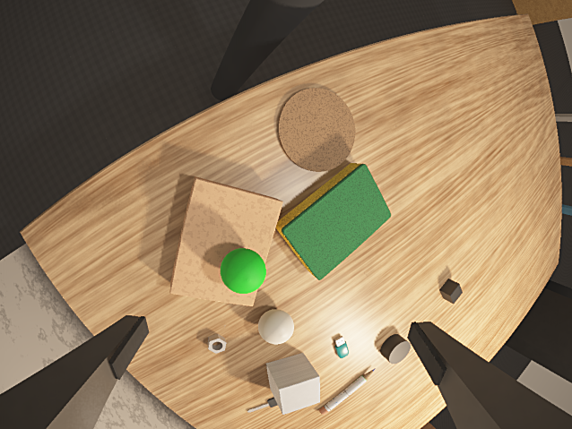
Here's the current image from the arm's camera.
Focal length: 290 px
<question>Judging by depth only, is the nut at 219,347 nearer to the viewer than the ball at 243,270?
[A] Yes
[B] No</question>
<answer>B</answer>
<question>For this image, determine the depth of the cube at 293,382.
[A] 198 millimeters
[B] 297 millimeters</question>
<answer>B</answer>
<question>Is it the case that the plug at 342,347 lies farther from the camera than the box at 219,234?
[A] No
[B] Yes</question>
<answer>B</answer>
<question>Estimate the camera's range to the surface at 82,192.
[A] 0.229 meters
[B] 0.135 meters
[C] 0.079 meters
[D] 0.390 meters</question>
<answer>A</answer>
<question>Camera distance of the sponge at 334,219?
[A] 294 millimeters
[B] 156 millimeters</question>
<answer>A</answer>
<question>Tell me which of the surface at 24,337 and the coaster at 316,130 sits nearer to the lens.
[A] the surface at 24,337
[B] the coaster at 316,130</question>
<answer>B</answer>
